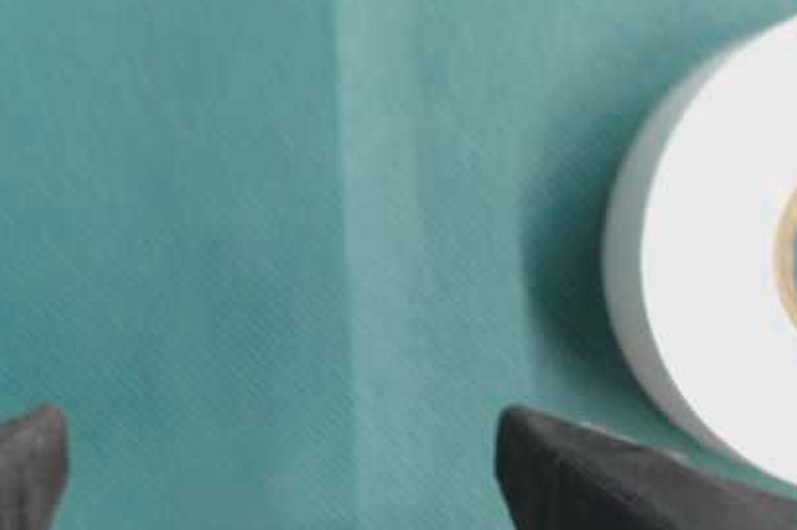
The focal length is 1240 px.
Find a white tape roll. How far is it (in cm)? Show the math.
Pixel: (727, 162)
Edge pixels: (745, 43), (745, 458)
Span in the image = 458 − 43 = 415 px
True span ≈ 6.1 cm
Distance = focal length × true span ÷ span in the image = 1240 × 6.1 ÷ 415 = 18.2 cm
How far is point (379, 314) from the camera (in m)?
0.199
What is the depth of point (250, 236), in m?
0.197
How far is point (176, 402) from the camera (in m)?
0.198
